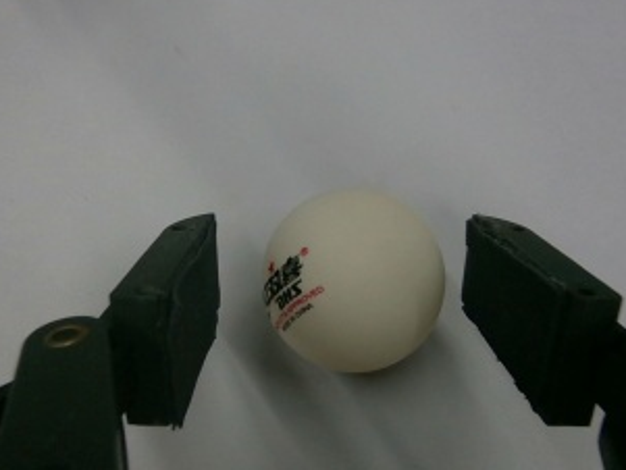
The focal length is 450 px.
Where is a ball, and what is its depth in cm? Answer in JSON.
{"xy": [354, 279], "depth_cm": 8.1}
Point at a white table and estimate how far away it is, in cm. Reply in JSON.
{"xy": [541, 86], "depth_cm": 14.9}
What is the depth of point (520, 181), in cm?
13.3
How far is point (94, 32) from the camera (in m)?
0.147
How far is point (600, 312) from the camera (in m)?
0.064
